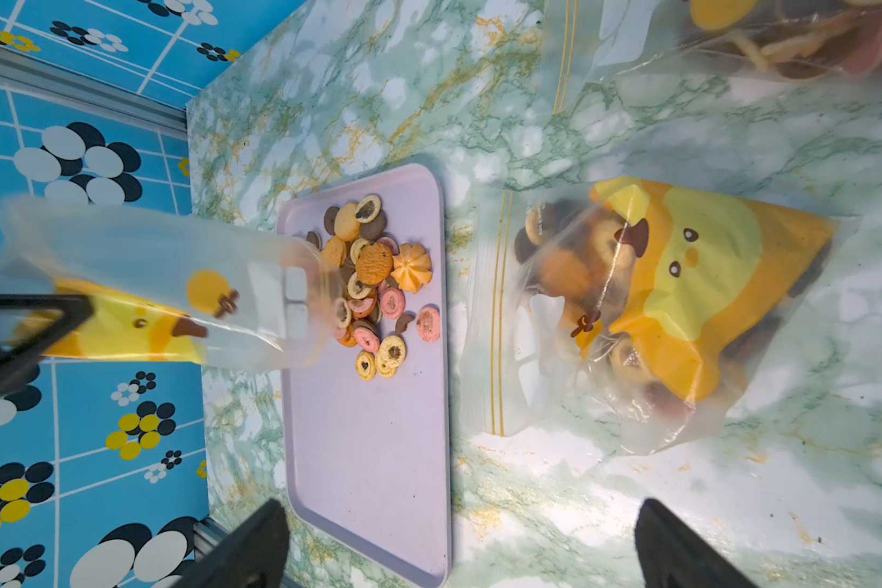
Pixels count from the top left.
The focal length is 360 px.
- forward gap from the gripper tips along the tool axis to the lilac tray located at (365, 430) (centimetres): 23.6
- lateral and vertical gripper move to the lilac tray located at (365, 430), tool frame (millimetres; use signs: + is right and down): [-97, 193]
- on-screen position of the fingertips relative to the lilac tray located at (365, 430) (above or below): below
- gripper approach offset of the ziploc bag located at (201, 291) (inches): 6.8
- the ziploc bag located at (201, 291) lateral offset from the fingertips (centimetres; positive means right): -18.1
